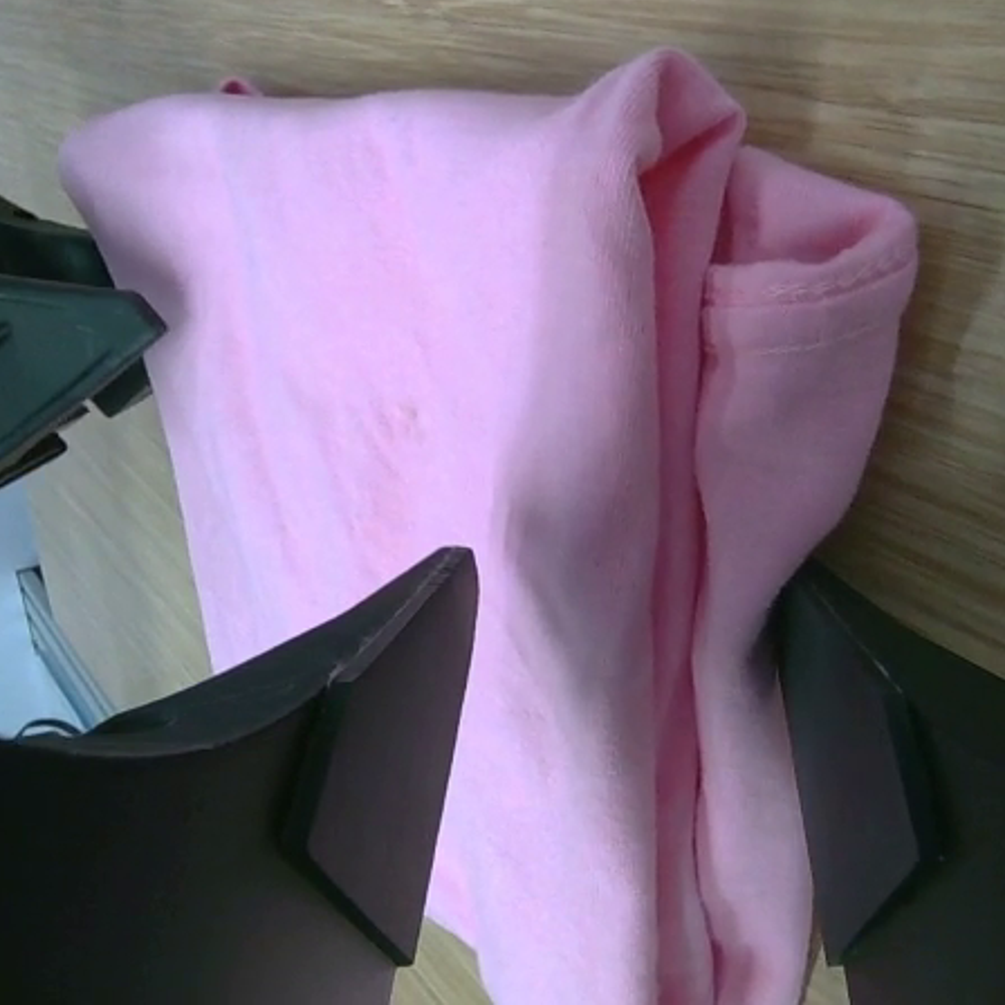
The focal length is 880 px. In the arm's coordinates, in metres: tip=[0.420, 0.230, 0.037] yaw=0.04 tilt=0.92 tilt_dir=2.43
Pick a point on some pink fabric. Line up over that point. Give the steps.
Pink fabric: at (575, 337)
Where the gripper would land: (619, 571)
Gap right in the image ≈ 0.010 m, ignoring height (the point only appears left of the landing spot because of the viewpoint)
Gap up in the image ≈ 0.043 m
Image right, in the arm's axes = (cos(yaw), sin(yaw)) = (cos(0.04), sin(0.04)) = (0.999, 0.040)
Image up, in the arm's axes = (-sin(yaw), cos(yaw)) = (-0.040, 0.999)
Move = gap right · image right + gap up · image up = 0.010 · (0.999, 0.040) + 0.043 · (-0.040, 0.999) = (0.008, 0.043) m
New position = tip + move = (0.420, 0.230) + (0.008, 0.043) = (0.428, 0.273) m
Length of the move = √(0.008² + 0.043²) = 0.044 m
Lined up already (within 0.02 m)? 0.044 ≥ 0.02, so no
